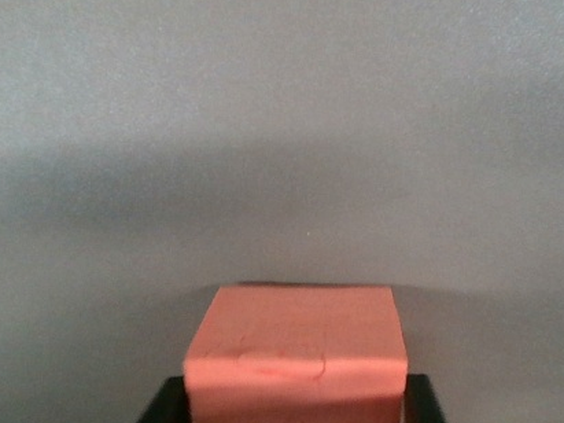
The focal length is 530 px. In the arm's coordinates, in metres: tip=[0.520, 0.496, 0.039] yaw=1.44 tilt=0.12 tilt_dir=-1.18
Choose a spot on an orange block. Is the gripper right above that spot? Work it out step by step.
Orange block: at (297, 422)
Spot straight below the gripper: (297, 396)
Error right in the picture: about 0.003 m
Error up in the picture: about 0.004 m
Picture right, in the arm's axes = (cos(yaw), sin(yaw)) = (cos(1.44), sin(1.44)) = (0.130, 0.991)
Picture up, in the arm's axes = (-sin(yaw), cos(yaw)) = (-0.991, 0.130)
Move = error right * picture right + error up * picture up = 0.003 * (0.130, 0.991) + 0.004 * (-0.991, 0.130) = (-0.004, 0.003) m
New position = tip + move = (0.520, 0.496) + (-0.004, 0.003) = (0.516, 0.499) m
Length of the move = sqrt((-0.004)^2 + 0.003^2) = 0.005 m
Lined up (within 0.02 m)? 0.005 < 0.02, so yes
